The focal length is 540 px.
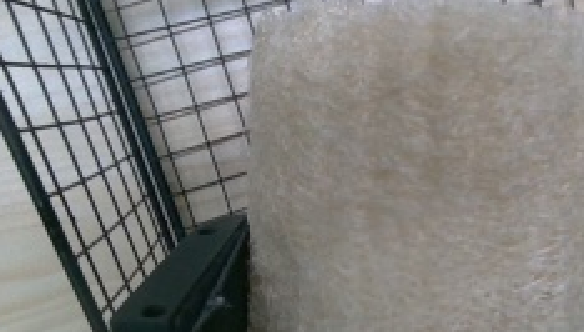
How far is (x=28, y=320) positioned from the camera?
19.8 centimetres

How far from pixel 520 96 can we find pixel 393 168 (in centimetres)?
1.9

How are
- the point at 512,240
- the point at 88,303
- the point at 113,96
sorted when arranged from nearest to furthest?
the point at 512,240
the point at 88,303
the point at 113,96

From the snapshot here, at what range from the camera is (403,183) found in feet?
0.232

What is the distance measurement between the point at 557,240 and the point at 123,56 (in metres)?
0.156

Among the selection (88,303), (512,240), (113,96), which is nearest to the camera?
(512,240)

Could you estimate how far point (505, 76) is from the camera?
6.8 centimetres

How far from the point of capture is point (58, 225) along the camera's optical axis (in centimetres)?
11.3

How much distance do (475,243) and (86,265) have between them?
161mm

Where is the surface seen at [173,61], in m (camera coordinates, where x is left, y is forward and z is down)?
(0.038, 0.189, -0.034)

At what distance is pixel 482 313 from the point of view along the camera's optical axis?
0.222 ft

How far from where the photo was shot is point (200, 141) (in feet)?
0.633

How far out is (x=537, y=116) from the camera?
0.068 m

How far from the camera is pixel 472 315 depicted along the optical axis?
6.8cm

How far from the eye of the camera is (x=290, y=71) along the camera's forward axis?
0.245 ft

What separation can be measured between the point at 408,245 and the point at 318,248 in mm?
13

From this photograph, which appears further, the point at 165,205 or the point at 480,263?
the point at 165,205

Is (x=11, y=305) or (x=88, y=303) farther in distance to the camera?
(x=11, y=305)

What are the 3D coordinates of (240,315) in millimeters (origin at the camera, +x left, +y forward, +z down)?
(8, 84, 23)

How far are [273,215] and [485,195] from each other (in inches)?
1.18

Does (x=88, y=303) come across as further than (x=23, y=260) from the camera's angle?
No

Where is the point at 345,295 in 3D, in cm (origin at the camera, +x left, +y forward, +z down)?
(-0.7, 7.3, 1.8)
